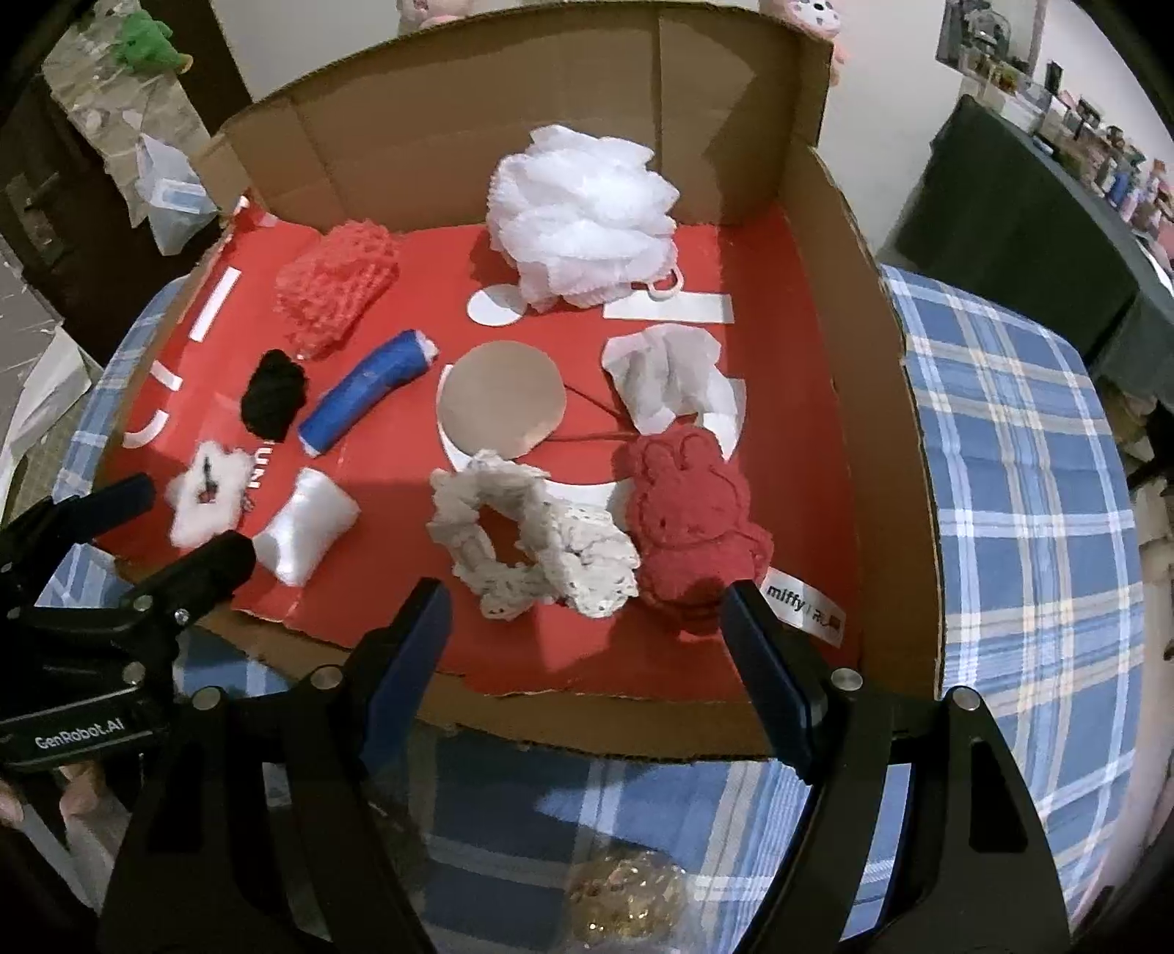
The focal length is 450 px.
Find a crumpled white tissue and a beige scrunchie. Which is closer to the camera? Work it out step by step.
Crumpled white tissue: at (664, 374), depth ≈ 17.5 cm
Beige scrunchie: at (535, 535), depth ≈ 14.4 cm
Comparison: 14.4 < 17.5
Answer: beige scrunchie
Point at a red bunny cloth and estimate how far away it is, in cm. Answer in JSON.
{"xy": [694, 514], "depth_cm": 13.5}
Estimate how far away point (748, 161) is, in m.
0.192
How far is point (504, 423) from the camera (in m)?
0.179
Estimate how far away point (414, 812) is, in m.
0.127
